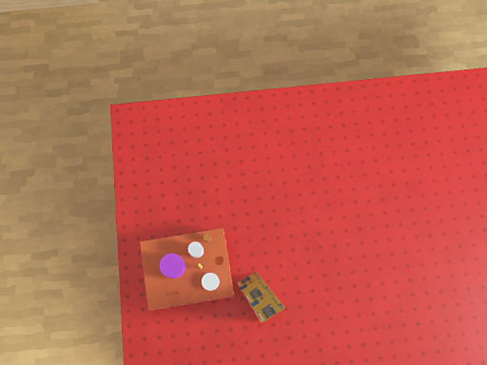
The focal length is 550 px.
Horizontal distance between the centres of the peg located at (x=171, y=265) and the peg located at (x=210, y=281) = 8 centimetres
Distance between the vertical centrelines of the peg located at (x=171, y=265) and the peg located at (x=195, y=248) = 6 centimetres
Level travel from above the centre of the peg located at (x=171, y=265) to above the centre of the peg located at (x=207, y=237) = 9 centimetres
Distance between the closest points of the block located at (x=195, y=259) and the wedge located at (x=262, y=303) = 1 centimetre
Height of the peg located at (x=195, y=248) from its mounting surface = 4 centimetres
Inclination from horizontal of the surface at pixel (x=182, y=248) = 0 deg
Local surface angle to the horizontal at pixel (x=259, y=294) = 62 deg
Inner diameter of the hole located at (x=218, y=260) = 2 centimetres
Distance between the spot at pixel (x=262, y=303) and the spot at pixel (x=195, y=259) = 18 centimetres
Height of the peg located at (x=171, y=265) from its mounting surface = 4 centimetres
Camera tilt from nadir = 14 deg
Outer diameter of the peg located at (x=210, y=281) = 4 centimetres
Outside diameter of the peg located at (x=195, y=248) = 3 centimetres
